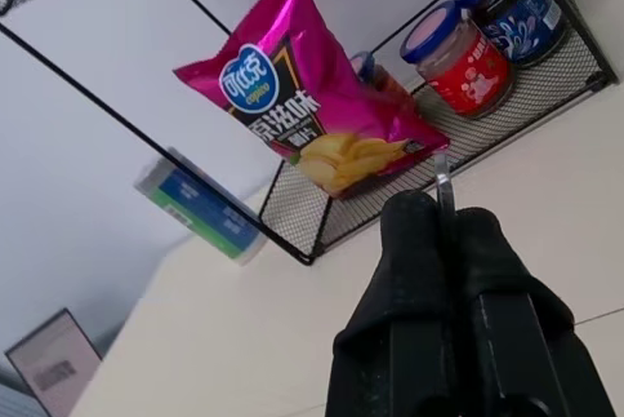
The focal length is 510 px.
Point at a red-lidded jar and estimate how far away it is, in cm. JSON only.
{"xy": [460, 65], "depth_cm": 38.5}
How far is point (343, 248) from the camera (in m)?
0.439
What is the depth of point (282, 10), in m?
0.353
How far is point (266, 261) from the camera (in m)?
0.552
